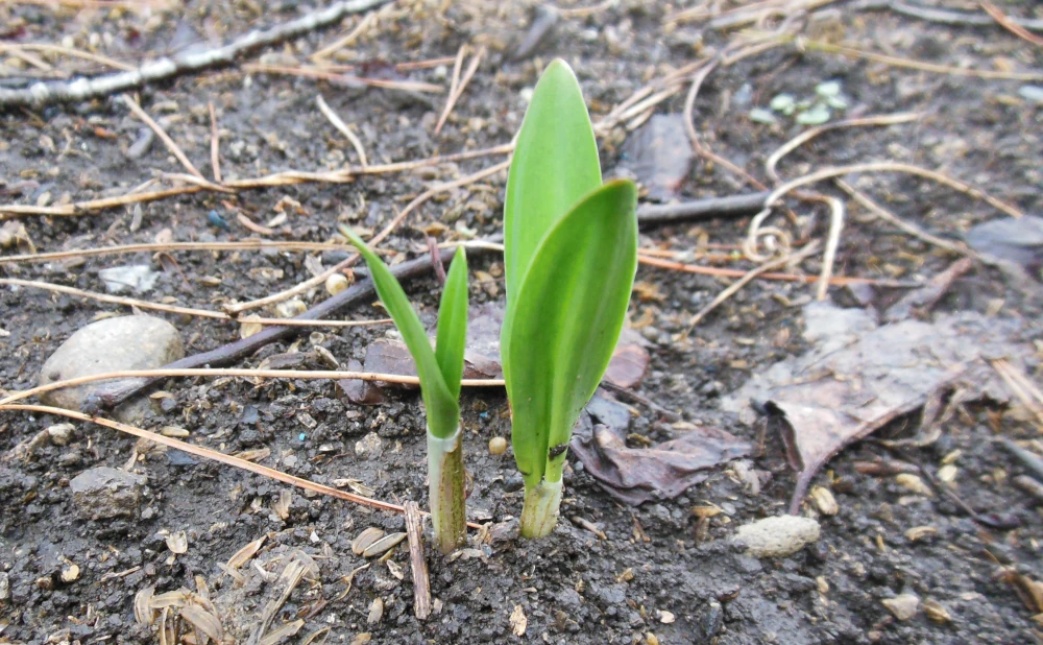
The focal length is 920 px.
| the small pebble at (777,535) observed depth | 18.9 cm |
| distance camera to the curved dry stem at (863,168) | 29.0 cm |
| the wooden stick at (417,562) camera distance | 17.3 cm |
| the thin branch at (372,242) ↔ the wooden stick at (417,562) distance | 9.6 cm |
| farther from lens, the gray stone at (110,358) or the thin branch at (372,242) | the thin branch |
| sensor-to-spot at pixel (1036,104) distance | 31.4 cm |
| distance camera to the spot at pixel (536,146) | 15.2 cm |
